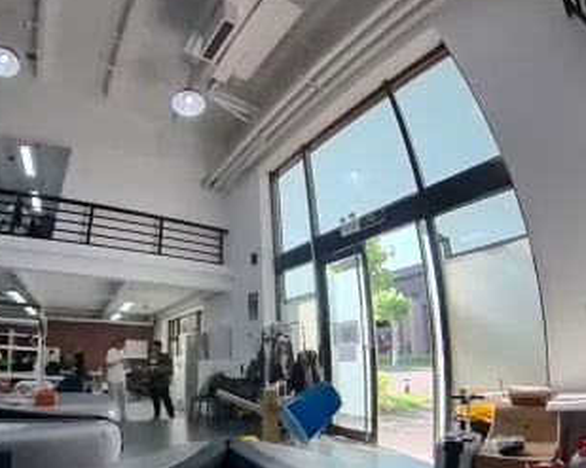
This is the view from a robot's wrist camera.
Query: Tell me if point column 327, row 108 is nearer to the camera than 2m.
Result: No
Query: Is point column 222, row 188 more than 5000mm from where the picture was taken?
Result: Yes
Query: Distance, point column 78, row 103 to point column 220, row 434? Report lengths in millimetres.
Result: 6683
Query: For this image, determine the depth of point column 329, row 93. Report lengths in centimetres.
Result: 441.5
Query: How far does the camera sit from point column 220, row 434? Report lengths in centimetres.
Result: 325.4
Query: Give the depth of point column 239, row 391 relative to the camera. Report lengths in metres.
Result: 4.038
